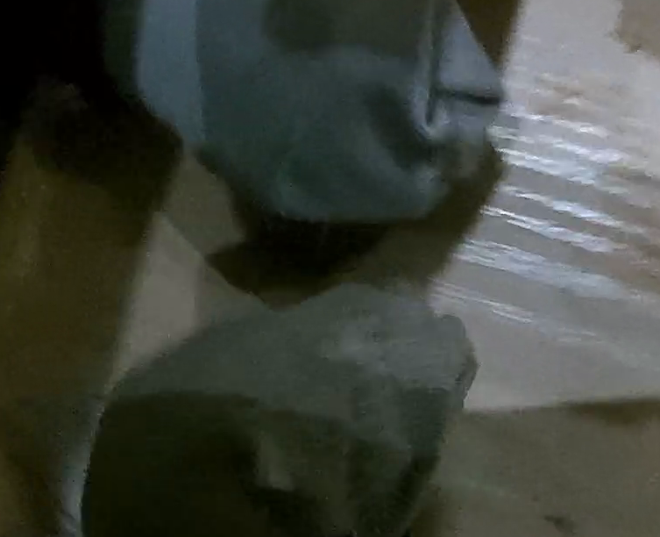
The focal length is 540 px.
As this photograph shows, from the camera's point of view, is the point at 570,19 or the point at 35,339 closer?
the point at 570,19

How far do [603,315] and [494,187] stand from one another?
37mm

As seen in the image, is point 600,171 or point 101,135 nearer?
point 600,171

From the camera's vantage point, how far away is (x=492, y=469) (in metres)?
0.107

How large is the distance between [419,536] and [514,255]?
0.067 meters

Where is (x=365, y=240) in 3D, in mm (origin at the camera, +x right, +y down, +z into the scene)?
(8, -6, 126)

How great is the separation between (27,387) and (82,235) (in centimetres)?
5.3

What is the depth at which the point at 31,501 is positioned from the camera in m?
0.153

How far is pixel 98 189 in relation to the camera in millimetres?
157

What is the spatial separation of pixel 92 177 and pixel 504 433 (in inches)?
5.51

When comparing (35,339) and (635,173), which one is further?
(35,339)

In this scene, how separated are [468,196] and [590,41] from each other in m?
0.051

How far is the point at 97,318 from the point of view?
0.151 metres

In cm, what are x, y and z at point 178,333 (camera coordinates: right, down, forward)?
(-4.1, 1.6, 13.9)

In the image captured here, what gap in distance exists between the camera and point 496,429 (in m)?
0.108

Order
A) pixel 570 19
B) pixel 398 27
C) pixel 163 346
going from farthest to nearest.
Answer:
pixel 163 346, pixel 570 19, pixel 398 27

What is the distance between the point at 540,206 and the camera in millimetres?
112

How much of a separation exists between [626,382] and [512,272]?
0.113 ft

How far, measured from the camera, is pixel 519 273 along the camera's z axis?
112 mm

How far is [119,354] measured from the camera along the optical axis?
0.146 metres

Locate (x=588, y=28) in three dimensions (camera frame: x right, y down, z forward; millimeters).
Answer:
(60, -62, 112)

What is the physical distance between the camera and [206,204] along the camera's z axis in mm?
142

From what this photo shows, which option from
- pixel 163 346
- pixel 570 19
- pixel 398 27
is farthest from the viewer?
pixel 163 346
